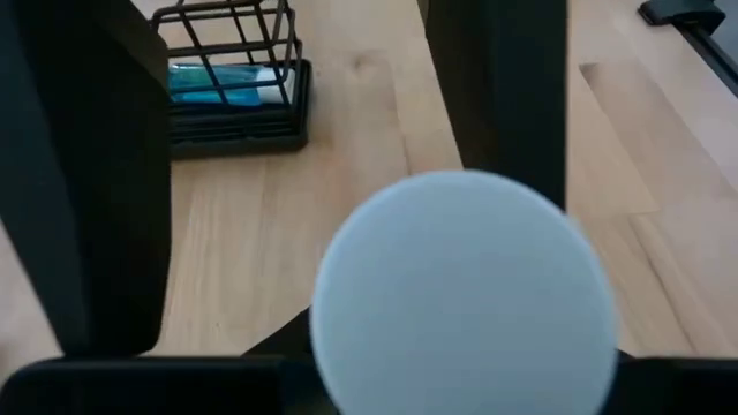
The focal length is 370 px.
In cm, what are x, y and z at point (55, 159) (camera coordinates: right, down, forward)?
(-3.7, -0.6, 4.3)

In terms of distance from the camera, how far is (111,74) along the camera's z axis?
62 millimetres

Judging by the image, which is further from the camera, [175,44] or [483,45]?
[175,44]

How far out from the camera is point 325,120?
0.876 ft

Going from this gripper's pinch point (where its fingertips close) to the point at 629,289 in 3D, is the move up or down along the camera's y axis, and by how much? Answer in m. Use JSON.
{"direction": "down", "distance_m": 0.021}

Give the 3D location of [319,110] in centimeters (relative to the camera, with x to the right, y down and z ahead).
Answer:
(-3.8, -7.4, 27.3)

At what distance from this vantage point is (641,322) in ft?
0.60

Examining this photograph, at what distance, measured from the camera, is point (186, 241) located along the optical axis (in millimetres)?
222

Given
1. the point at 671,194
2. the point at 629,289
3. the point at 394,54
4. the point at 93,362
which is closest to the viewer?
the point at 93,362

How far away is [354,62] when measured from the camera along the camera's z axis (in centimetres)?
30.0

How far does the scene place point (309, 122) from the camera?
0.876 feet

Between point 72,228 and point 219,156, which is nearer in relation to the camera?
point 72,228

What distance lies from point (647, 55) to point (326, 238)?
281mm

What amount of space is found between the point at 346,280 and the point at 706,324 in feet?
0.71

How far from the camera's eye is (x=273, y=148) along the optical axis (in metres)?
0.25

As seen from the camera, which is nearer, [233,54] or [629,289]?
[629,289]

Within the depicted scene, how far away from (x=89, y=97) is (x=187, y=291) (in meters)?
0.18

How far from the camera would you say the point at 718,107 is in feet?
0.83

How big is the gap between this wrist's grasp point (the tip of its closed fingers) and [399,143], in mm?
156

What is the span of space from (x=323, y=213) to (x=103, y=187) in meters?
0.18

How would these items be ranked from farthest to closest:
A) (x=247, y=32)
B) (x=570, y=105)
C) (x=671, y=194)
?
(x=247, y=32) > (x=570, y=105) > (x=671, y=194)

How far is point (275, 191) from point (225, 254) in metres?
0.05

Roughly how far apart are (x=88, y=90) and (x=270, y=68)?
8.15 inches

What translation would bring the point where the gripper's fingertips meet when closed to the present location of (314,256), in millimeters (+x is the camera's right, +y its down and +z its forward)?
(-43, 6, 102)

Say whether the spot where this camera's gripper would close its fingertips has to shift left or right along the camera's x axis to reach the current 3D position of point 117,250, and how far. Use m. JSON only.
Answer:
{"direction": "left", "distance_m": 0.044}

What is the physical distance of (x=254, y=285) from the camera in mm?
205

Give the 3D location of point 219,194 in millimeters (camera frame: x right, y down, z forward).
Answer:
(-97, -11, 238)
